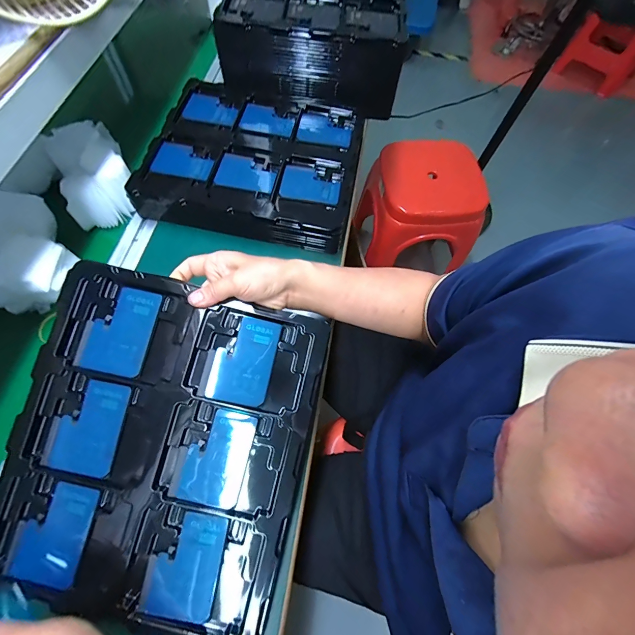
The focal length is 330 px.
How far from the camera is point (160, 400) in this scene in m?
0.335

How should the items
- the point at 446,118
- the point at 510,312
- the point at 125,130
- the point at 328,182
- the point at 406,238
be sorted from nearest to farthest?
the point at 510,312 < the point at 328,182 < the point at 406,238 < the point at 125,130 < the point at 446,118

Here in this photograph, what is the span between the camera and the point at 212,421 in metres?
0.338

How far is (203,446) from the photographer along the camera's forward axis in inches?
13.01

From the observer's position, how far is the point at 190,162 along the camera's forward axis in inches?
19.99

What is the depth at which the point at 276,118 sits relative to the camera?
564 millimetres

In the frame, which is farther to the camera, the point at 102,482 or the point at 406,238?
the point at 406,238

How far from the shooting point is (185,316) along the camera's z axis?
35.3 centimetres

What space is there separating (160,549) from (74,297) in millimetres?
265

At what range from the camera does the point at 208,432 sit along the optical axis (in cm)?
33.4

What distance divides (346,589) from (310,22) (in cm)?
90.0

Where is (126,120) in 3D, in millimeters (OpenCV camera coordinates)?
(-617, -637, 1061)

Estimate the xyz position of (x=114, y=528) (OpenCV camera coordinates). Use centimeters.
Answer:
(-19.5, 20.2, 31.4)

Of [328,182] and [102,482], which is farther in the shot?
[328,182]

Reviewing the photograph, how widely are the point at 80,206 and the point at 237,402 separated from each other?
384mm

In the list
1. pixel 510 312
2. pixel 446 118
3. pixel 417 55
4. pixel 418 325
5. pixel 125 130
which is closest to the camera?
pixel 510 312

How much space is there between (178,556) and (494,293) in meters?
0.365

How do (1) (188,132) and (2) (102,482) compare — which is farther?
(1) (188,132)

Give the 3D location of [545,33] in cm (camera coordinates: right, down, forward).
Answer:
(126.6, -157.6, 181.7)

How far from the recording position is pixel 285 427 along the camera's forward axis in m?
0.335

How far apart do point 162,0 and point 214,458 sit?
3.070ft

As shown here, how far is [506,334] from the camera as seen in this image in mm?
222

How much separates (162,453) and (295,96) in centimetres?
62.7
